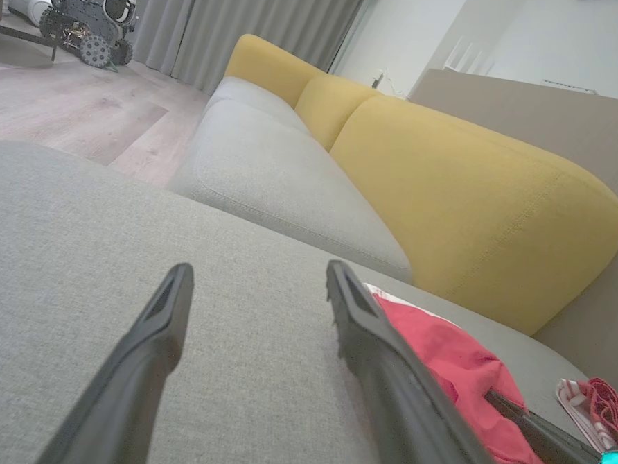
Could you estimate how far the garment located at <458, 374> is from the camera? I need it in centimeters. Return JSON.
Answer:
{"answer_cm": 29.1}
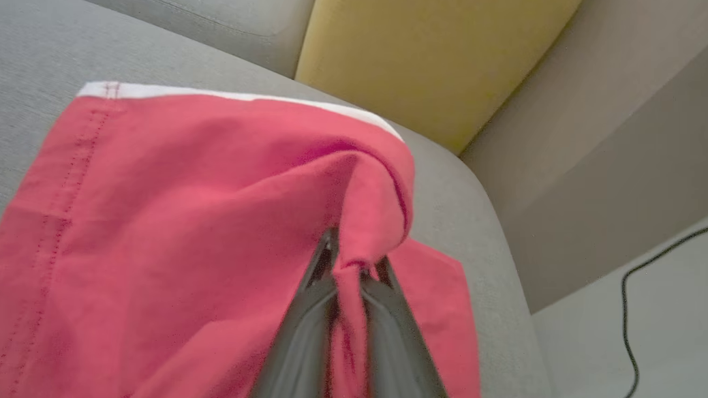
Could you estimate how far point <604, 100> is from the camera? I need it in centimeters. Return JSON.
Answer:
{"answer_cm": 35.5}
